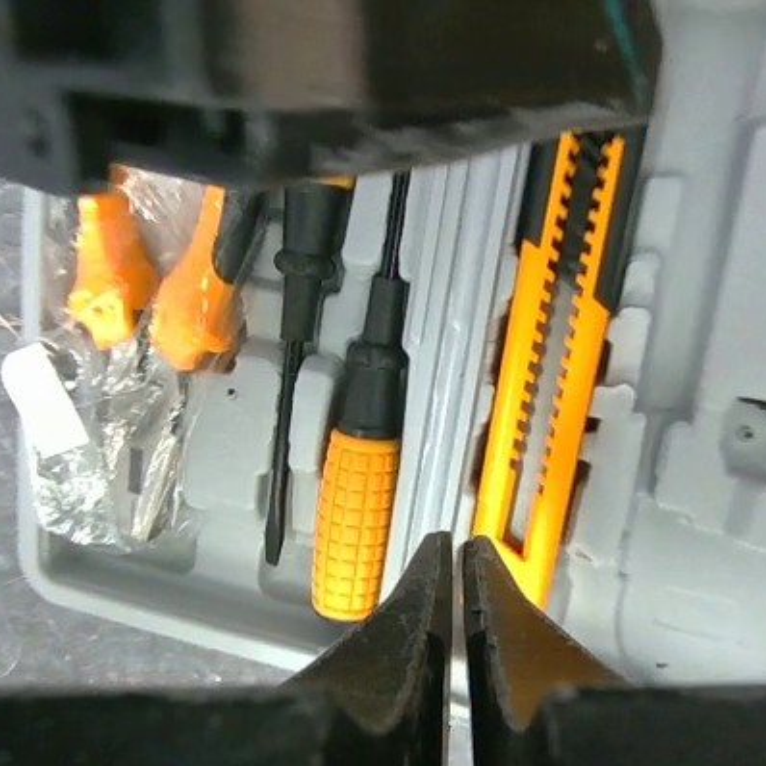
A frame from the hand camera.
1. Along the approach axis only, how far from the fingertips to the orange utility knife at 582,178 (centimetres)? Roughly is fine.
approx. 8 cm
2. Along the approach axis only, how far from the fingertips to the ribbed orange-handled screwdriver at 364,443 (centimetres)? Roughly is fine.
approx. 5 cm
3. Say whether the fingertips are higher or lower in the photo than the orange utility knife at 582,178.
lower
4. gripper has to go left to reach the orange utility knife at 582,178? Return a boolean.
false
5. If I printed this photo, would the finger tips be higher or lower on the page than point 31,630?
higher
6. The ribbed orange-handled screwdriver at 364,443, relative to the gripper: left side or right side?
left
